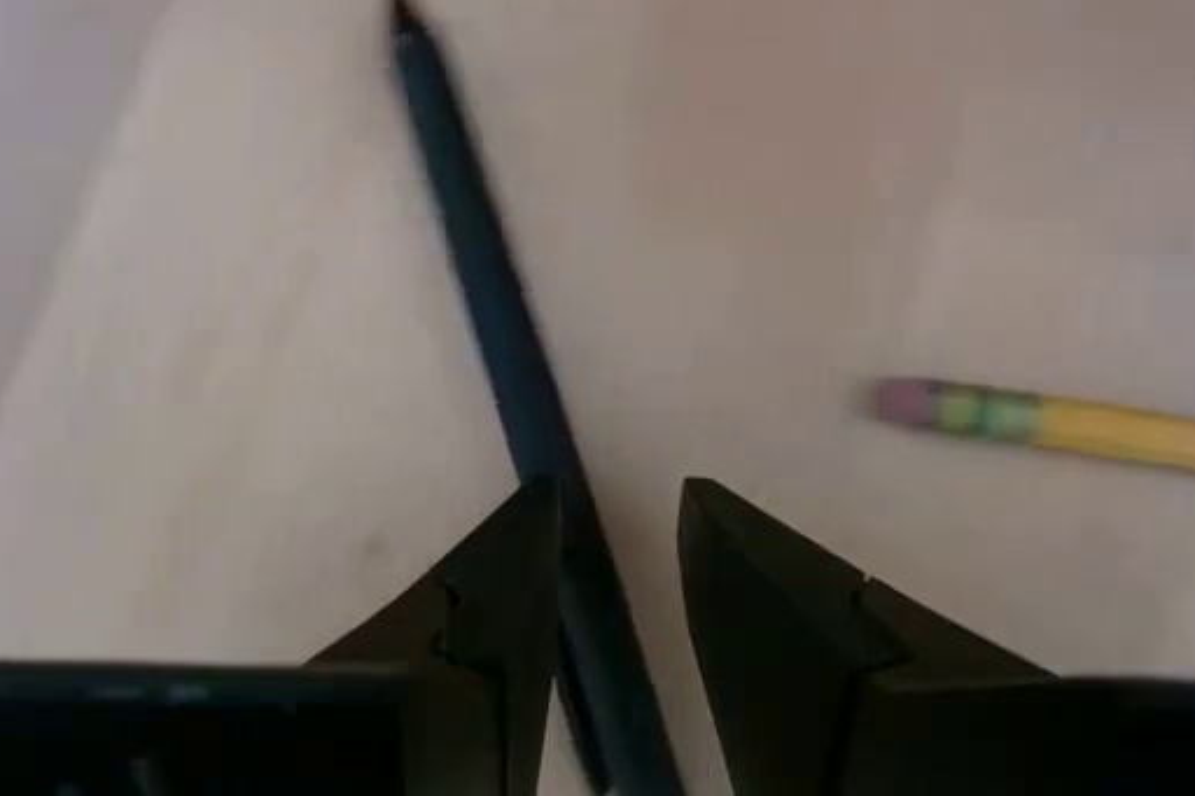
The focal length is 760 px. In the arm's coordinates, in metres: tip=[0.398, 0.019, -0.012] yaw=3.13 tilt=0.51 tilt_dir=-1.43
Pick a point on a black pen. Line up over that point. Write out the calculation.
Black pen: pixel (500, 355)
Where the gripper would land: (597, 515)
Error right in the image ~ -0.013 m
Error up in the image ~ 0.021 m
Image right, in the arm's axes = (cos(yaw), sin(yaw)) = (cos(3.13), sin(3.13)) = (-1.000, 0.012)
Image up, in the arm's axes = (-sin(yaw), cos(yaw)) = (-0.012, -1.000)
Move = error right * image right + error up * image up = -0.013 * (-1.000, 0.012) + 0.021 * (-0.012, -1.000) = (0.013, -0.021) m
New position = tip + move = (0.398, 0.019) + (0.013, -0.021) = (0.411, -0.002) m
Length of the move = sqrt(0.013**2 + (-0.021)**2) = 0.025 m
Lined up before moving (within 0.02 m)? 0.025 >= 0.02, so no
